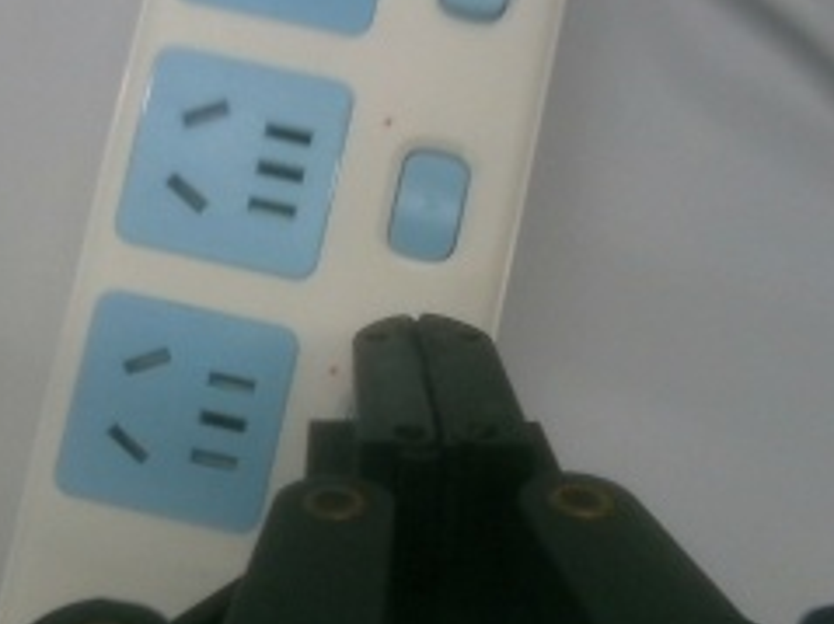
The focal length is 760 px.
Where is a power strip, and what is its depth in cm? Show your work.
Location: (221, 203)
Edge pixels: (90, 228), (493, 326)
Span in pixels = √((493 - 90)² + (326 - 228)²) = 415 px
Actual span ≈ 6.9 cm
Depth = focal length × actual span / span in pixels = 760 × 6.9 / 415 = 12.6 cm
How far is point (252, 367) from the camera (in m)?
0.12
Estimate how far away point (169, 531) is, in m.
0.12
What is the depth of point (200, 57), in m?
0.13
